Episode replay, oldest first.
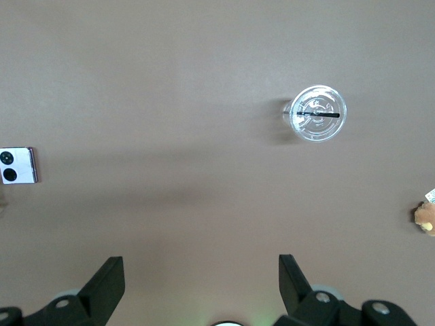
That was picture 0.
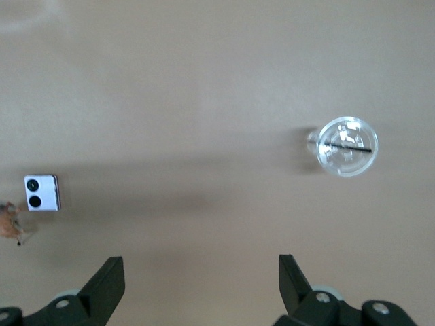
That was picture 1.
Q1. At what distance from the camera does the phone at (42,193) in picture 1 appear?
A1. 0.62 m

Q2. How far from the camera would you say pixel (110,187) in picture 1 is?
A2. 0.62 m

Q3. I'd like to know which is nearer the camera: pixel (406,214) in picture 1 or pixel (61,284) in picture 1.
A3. Pixel (406,214) in picture 1

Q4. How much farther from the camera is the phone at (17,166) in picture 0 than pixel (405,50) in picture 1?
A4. 0.08 m

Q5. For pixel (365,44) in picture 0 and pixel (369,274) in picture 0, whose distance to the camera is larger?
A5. Pixel (369,274) in picture 0

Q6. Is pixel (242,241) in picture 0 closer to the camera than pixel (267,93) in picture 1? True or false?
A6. False

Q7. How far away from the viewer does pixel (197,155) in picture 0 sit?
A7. 0.61 m

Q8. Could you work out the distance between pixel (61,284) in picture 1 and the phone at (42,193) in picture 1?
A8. 0.25 m

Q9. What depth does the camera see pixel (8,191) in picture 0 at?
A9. 0.64 m

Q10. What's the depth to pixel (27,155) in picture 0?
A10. 0.60 m

